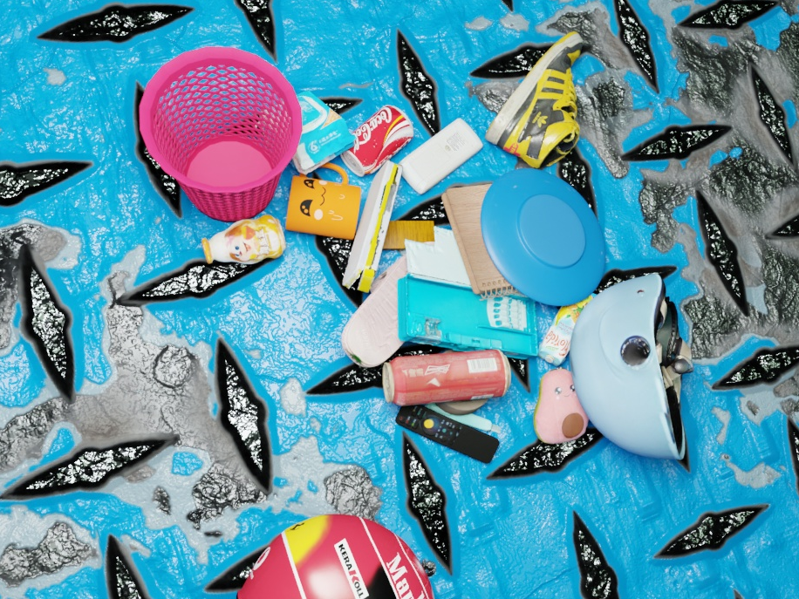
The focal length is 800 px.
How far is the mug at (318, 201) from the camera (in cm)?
114.9
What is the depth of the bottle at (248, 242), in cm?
111.3
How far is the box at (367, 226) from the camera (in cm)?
113.3
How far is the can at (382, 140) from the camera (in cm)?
118.9
